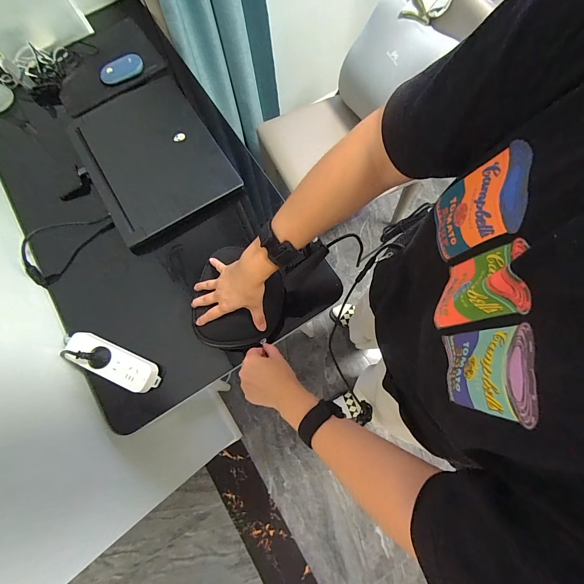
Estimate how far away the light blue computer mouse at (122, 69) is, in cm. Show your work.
Edge pixels: (100, 78), (143, 61)
Actual size ≈ 10.9 cm
Size in pixels = √((143 - 100)² + (78 - 61)²) = 46 px
Focal length ≈ 310 px
Depth = focal length × actual size / size in pixels = 310 × 10.9 / 46 = 73.5 cm
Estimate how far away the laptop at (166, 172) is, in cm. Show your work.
Edge pixels: (116, 97), (186, 219)
Actual size ≈ 30.1 cm
Size in pixels = √((186 - 116)² + (219 - 97)²) = 141 px
Depth = focal length × actual size / size in pixels = 310 × 30.1 / 141 = 66.2 cm
